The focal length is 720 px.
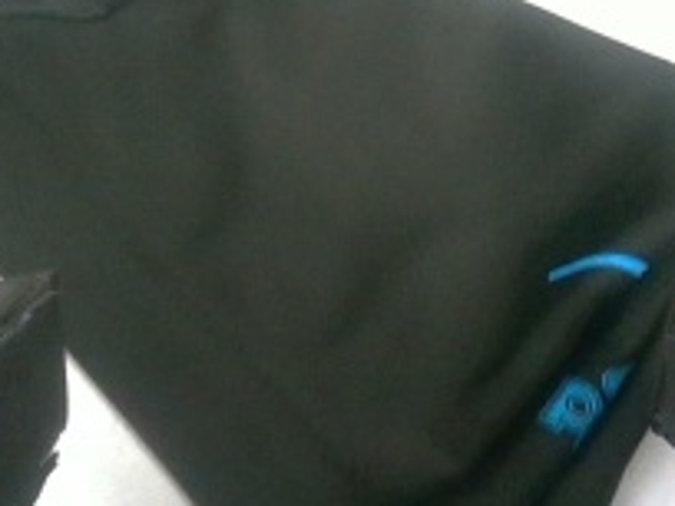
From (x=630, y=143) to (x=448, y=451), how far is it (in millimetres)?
95

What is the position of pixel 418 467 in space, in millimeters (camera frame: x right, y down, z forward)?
(14, 39, 131)

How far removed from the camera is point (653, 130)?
0.601 feet

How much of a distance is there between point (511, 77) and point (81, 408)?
0.14 metres

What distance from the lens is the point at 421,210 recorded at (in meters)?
0.17

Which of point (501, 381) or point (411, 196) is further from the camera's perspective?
point (411, 196)

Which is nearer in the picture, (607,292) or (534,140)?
(607,292)

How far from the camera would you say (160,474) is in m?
0.15

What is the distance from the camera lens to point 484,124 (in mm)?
189

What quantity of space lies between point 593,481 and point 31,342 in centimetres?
10.7

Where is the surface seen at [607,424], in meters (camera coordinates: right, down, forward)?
(0.052, 0.034, 0.144)

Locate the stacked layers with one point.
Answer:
[332,206]

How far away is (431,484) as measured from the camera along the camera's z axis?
12.9 centimetres

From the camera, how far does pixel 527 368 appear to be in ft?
0.46

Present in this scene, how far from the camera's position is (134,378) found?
0.483 feet

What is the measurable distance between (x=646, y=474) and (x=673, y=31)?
14.5 cm

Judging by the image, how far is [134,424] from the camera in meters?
0.14

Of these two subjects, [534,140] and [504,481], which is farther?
[534,140]
